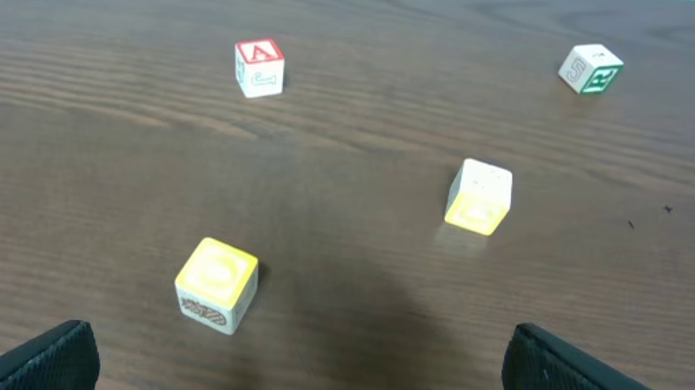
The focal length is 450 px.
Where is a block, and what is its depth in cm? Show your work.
Position in the image: (216, 282)
Endpoints: (197, 321), (234, 247)
Size in pixels = √((234 - 197)² + (321 - 247)²) = 83 px
Real size ≈ 4.0 cm
Depth = focal length × real size / size in pixels = 450 × 4.0 / 83 = 21.7 cm
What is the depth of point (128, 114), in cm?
31.8
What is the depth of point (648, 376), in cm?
22.6
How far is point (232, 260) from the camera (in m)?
0.212
